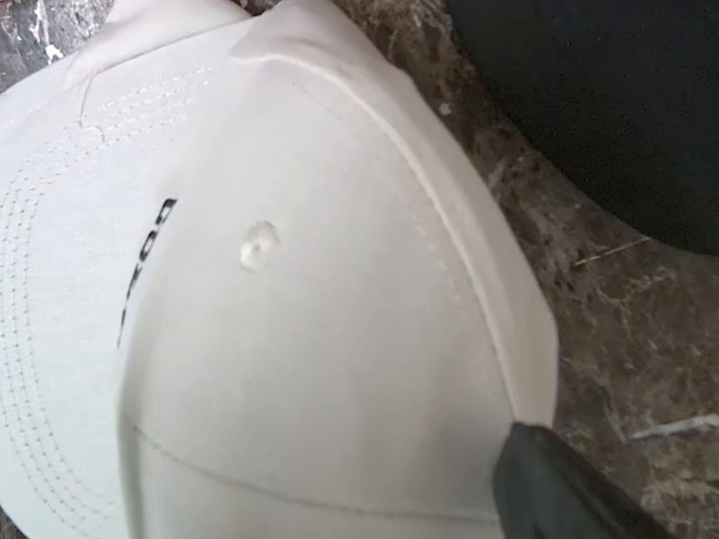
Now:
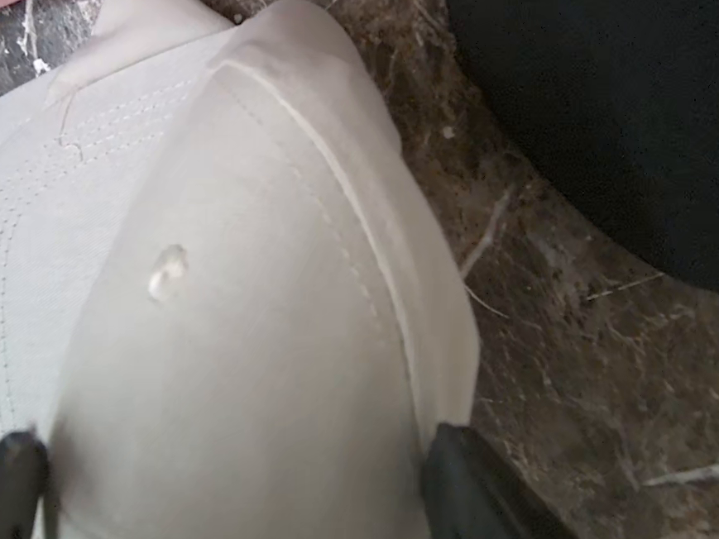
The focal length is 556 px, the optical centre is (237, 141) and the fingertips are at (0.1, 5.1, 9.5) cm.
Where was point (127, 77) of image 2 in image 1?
[146, 62]
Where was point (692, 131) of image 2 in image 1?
[673, 103]
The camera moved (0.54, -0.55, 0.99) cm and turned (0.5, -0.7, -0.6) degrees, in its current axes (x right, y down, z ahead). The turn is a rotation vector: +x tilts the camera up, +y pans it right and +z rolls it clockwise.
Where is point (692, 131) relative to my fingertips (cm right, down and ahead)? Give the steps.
Match in image 1: (673, 103)
Lens distortion: small, but non-square pixels can throw off triangulation
Depth by eye ~ 15.8 cm
Right of the camera = (x - centre x) * depth / focal length = (692 - 237) * 15.8 / 556 = 12.9 cm
Down from the camera = (y - centre y) * depth / focal length = (131 - 141) * 15.8 / 556 = -0.3 cm
Offset = (right, down, depth) - fingertips = (12.9, -0.3, 15.8) - (0.1, 5.1, 9.5) = (12.8, -5.4, 6.3) cm
Between the fingers? no
